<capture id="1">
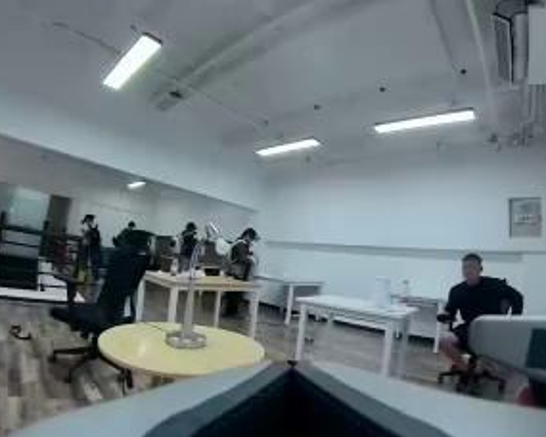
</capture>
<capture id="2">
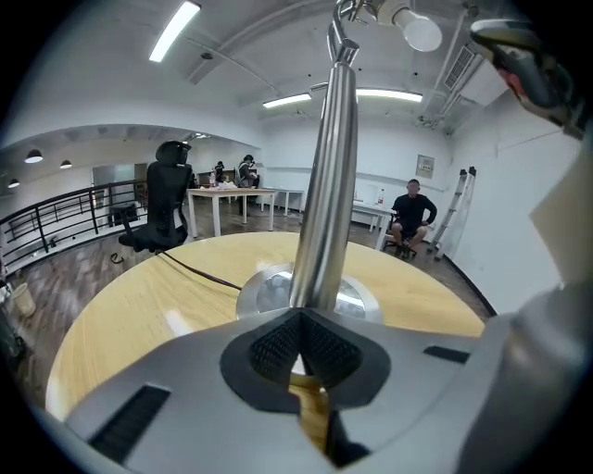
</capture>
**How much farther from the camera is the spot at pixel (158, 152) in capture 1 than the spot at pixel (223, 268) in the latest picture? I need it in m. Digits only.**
4.61

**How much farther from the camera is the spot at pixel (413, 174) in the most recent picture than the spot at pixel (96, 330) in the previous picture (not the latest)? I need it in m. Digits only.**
0.99

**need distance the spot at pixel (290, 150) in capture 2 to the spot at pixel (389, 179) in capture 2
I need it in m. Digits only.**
3.09

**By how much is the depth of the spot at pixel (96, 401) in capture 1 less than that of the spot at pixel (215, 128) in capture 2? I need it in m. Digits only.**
1.29

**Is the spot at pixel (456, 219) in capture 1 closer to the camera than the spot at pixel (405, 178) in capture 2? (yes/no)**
no

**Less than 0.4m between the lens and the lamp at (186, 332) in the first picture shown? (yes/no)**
no

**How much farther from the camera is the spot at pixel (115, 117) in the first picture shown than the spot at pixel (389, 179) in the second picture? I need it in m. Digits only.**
1.08

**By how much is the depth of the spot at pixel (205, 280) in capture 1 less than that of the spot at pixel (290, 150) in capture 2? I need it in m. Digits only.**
1.04

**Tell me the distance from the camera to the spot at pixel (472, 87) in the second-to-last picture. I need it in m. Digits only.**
2.98

